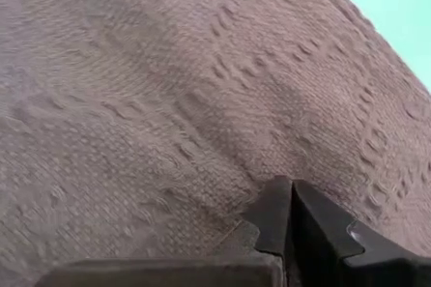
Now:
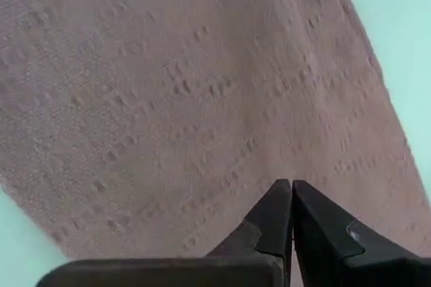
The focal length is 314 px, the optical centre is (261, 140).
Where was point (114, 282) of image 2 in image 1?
on the gripper
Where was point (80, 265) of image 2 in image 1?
on the gripper
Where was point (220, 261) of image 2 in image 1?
on the gripper
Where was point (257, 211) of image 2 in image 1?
on the gripper
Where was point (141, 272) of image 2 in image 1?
on the gripper
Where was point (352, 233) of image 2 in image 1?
on the gripper
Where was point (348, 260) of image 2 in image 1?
on the gripper
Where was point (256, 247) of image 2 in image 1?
on the gripper
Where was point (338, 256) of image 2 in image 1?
on the gripper
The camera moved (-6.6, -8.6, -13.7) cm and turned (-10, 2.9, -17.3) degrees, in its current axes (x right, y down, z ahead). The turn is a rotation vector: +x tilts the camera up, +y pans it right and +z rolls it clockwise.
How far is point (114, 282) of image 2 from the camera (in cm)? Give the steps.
Match in image 1: it moves with the camera, so can't triangulate
Depth by eye ≈ 3.6 cm
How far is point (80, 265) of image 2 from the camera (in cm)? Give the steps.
Match in image 1: it moves with the camera, so can't triangulate
Depth by eye ≈ 3.6 cm
